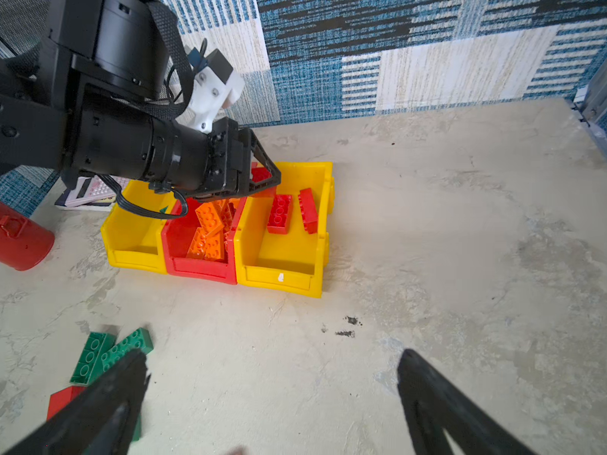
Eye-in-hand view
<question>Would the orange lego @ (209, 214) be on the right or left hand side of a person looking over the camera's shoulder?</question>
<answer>left</answer>
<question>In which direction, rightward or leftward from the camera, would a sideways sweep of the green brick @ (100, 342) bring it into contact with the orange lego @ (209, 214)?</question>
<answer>rightward</answer>
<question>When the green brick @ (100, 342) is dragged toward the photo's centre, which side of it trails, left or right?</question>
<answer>left</answer>
